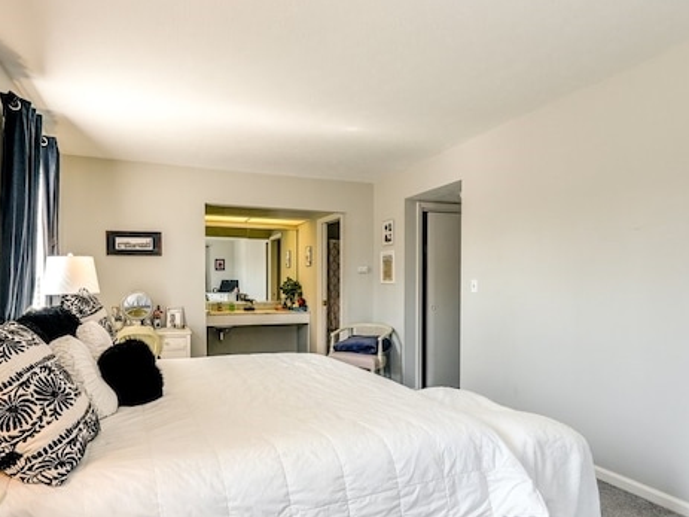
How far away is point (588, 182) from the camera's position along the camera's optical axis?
2.96m

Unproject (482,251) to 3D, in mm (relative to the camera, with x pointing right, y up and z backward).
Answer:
(1120, 55, -3826)

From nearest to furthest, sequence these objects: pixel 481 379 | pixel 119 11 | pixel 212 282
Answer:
pixel 119 11
pixel 481 379
pixel 212 282

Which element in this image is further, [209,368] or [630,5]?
[209,368]

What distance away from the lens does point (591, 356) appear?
2885 millimetres

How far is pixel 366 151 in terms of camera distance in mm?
4250

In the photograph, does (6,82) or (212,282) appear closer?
(6,82)

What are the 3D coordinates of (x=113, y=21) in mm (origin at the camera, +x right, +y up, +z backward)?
(-1071, 1092, -2065)

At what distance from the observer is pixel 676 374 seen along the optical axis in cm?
246

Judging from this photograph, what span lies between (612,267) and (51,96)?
3.65 metres

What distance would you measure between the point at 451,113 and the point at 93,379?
2843 millimetres

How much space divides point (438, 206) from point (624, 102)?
2475mm

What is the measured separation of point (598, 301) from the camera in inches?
112

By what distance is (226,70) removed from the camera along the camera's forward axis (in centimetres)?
259

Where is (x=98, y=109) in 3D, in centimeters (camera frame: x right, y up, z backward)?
(-173, 105, -311)

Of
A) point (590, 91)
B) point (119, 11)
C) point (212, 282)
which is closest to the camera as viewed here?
point (119, 11)

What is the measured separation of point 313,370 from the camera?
2.61 m

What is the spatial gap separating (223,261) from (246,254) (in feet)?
1.38

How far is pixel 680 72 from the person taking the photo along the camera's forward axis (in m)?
2.51

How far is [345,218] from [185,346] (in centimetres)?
237

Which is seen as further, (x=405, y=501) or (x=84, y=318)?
(x=84, y=318)

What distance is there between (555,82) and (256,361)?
2505 mm

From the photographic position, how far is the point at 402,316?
4929 mm
